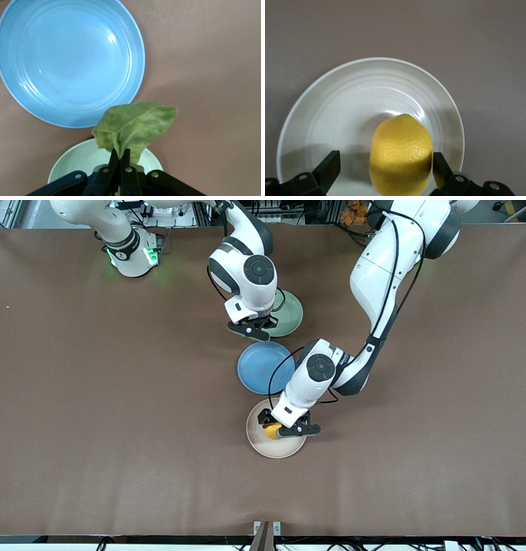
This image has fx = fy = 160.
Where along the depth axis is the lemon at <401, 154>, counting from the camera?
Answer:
13.0 cm
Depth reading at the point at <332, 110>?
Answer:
16.4 cm
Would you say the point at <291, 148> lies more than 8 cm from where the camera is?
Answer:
Yes
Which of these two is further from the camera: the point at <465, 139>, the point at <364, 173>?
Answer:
The point at <465, 139>
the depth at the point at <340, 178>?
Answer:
16.5 cm
